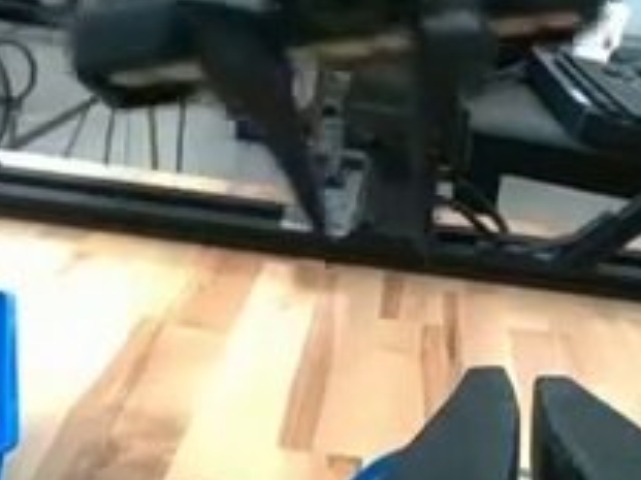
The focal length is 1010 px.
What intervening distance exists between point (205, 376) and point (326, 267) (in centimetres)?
23.6

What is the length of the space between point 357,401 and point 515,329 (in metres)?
0.19

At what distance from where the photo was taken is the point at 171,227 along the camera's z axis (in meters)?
0.87

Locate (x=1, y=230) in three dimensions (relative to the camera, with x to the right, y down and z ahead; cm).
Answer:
(-25.2, -0.7, 83.7)

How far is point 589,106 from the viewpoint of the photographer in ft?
4.02

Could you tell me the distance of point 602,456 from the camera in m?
0.08

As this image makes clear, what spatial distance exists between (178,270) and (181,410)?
0.23 m

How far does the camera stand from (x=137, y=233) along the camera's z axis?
866 mm

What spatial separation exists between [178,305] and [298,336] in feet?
0.30

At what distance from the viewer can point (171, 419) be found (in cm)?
56.7

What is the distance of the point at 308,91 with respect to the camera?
36.8 cm

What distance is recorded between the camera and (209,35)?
354 millimetres

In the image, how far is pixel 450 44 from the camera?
13.63 inches

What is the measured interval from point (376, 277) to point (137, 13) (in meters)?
0.49

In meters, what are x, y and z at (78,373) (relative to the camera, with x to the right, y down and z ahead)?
(-0.139, 0.078, 0.607)

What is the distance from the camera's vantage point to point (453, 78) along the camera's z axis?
0.35m

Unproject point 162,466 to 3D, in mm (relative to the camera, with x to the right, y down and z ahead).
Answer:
(-78, 115, 519)

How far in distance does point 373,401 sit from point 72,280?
0.850 ft
